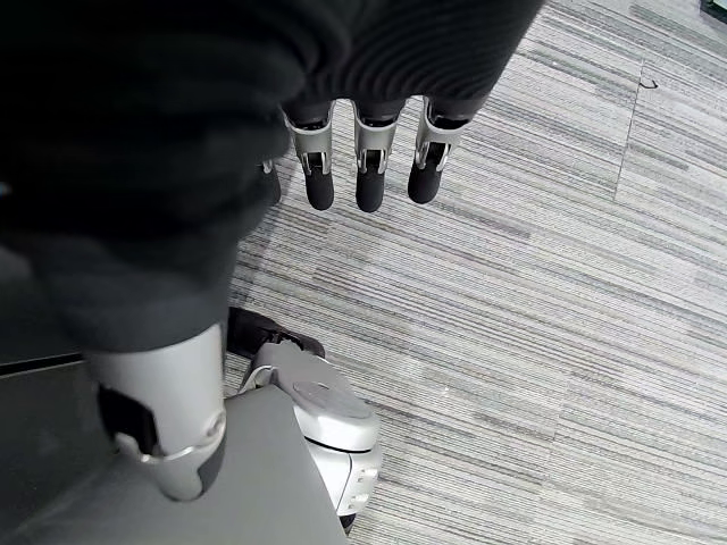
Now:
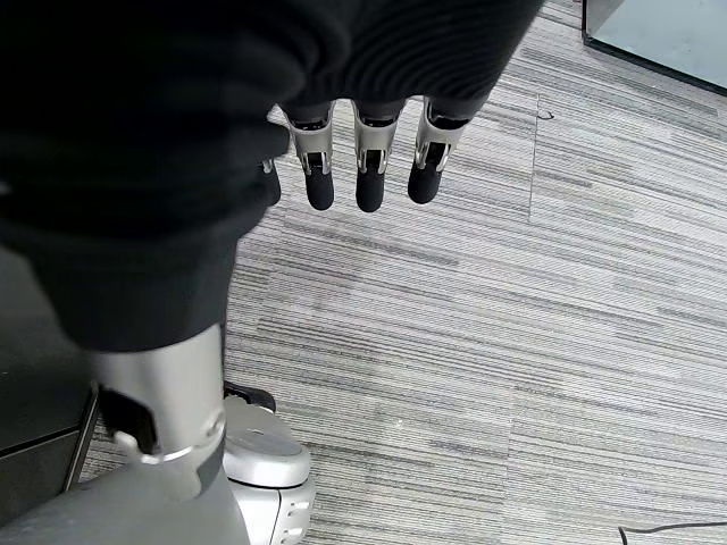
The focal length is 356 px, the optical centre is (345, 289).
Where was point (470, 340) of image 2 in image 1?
[531, 318]
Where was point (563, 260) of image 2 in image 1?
[645, 246]
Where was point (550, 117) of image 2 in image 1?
[653, 86]
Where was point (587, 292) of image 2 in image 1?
[665, 283]
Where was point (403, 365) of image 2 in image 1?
[457, 334]
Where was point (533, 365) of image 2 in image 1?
[594, 352]
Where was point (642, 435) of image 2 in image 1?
[696, 439]
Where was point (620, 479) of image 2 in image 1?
[666, 479]
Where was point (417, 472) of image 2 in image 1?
[458, 441]
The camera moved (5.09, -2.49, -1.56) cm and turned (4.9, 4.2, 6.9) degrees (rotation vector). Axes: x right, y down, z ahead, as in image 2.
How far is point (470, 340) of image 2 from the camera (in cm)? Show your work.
Match in image 1: (531, 318)
Lens distortion: small
With the camera's turn undone = (531, 318) rotated by (-4.9, -4.2, -6.9) degrees = (504, 327)
Parallax in x = 504 - 470 = 34 px
Pixels from centre = 504 - 345 = 159 px
Depth = (focal length · move right - pixels from centre · move ahead) / parallax = (356 · 5.09 - 159 · (-1.56)) / 34 = (1812.04 - (-248.04)) / 34 = 2060.08 / 34 = 60.6 cm
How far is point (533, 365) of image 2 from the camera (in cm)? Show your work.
Match in image 1: (594, 352)
Lens distortion: small
With the camera's turn undone = (594, 352) rotated by (-4.9, -4.2, -6.9) degrees = (568, 352)
Parallax in x = 568 - 533 = 35 px
Pixels from centre = 568 - 345 = 223 px
Depth = (focal length · move right - pixels from centre · move ahead) / parallax = (356 · 5.09 - 223 · (-1.56)) / 35 = (1812.04 - (-347.88)) / 35 = 2159.92 / 35 = 61.7 cm
